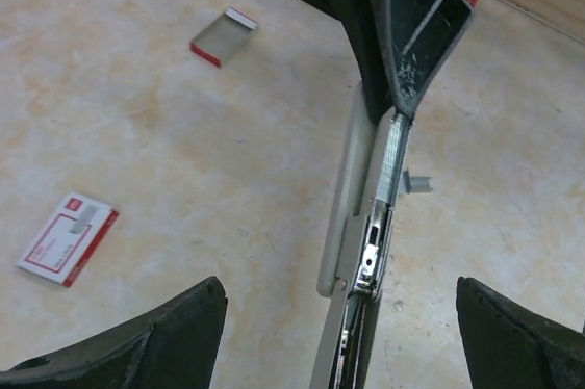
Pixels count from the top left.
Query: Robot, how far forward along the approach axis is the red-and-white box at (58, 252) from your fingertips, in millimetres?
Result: Approximately 101 mm.
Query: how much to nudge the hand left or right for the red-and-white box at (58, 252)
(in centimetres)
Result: Left: 21.0 cm.
